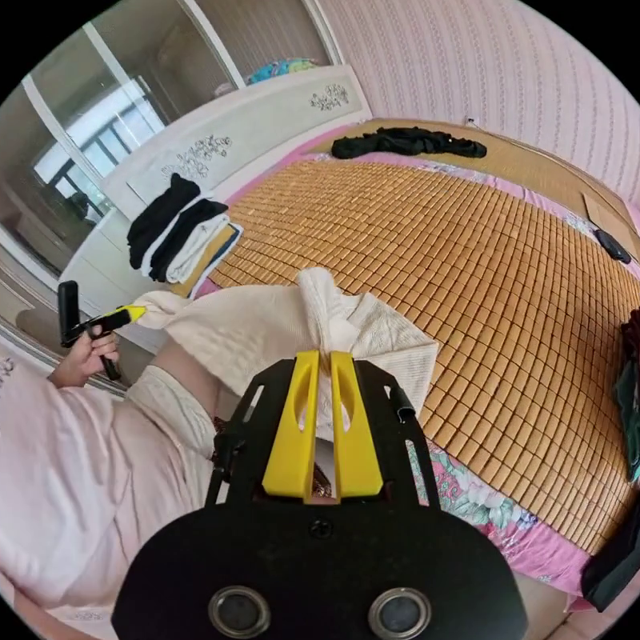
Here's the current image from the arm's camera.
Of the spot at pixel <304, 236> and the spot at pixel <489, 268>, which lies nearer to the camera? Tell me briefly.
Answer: The spot at pixel <489, 268> is nearer.
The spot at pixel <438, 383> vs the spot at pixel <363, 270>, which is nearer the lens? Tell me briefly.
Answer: The nearer one is the spot at pixel <438, 383>.
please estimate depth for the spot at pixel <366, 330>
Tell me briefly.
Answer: About 38.7 cm from the camera.
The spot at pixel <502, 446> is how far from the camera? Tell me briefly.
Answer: 23.6 cm or so.
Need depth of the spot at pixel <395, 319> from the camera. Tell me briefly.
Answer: Depth: 38.9 cm.
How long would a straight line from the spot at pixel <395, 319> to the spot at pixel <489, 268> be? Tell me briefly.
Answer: Straight line: 26.8 cm.
